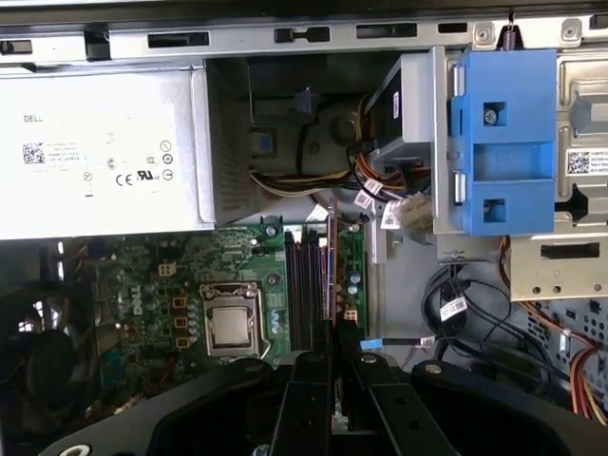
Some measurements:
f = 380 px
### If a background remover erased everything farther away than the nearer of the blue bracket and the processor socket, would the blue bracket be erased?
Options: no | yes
no

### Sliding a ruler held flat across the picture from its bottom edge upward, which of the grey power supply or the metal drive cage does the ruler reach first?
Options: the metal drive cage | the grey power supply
the metal drive cage

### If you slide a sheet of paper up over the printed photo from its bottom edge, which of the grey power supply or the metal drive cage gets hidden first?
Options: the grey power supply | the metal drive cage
the metal drive cage

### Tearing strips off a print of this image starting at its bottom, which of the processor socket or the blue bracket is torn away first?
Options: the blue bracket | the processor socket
the processor socket

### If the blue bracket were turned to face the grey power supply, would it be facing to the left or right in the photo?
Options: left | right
left

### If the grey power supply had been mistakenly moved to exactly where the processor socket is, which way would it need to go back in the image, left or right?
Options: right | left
left

